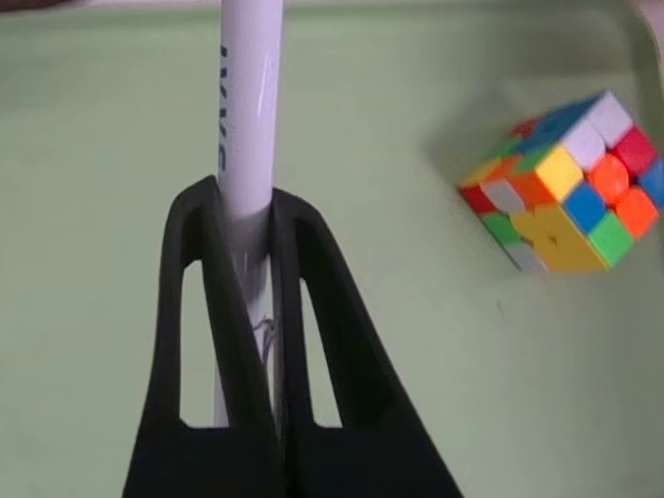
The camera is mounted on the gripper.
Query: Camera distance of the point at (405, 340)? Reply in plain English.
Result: Looks like 35.1 cm.
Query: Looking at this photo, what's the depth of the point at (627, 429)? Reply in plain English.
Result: Its depth is about 39.9 cm.
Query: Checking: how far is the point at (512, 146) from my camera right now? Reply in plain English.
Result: Close to 36.5 cm.
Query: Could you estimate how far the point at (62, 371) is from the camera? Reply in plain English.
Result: Maybe 28.5 cm.
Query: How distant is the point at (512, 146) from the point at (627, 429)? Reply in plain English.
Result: That's roughly 15.7 cm.
